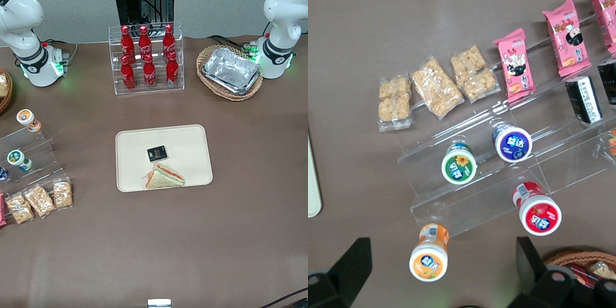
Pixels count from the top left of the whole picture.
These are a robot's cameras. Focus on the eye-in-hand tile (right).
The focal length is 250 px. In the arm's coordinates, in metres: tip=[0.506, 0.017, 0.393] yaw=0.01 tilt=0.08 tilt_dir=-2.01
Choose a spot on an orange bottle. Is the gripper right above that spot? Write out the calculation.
Orange bottle: at (429, 253)
Going straight down, the gripper lands at: (460, 159)
Offset right in the image ≈ -0.045 m
Offset up in the image ≈ -0.122 m
Image right, in the arm's axes = (cos(yaw), sin(yaw)) = (cos(0.01), sin(0.01)) = (1.000, 0.010)
Image up, in the arm's axes = (-sin(yaw), cos(yaw)) = (-0.010, 1.000)
Move = offset right × image right + offset up × image up = -0.045 × (1.000, 0.010) + (-0.122) × (-0.010, 1.000) = (-0.044, -0.122) m
Goal = tip + move = (0.506, 0.017) + (-0.044, -0.122) = (0.462, -0.105) m
Distance to move = √((-0.044)² + (-0.122)²) = 0.130 m
Lined up (within 0.02 m)? 0.130 ≥ 0.02, so no
